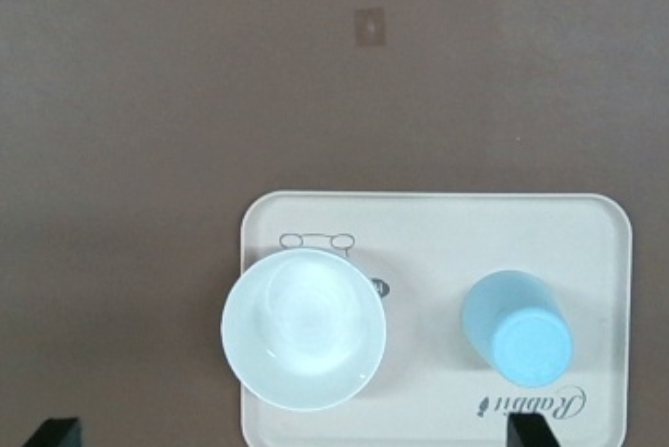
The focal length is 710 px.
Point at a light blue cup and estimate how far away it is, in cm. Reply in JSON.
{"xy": [515, 326], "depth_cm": 48.1}
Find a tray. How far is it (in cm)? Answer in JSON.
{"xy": [434, 409], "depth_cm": 57.0}
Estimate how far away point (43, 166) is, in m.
0.568
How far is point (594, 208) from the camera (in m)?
0.560
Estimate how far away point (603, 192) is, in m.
0.561
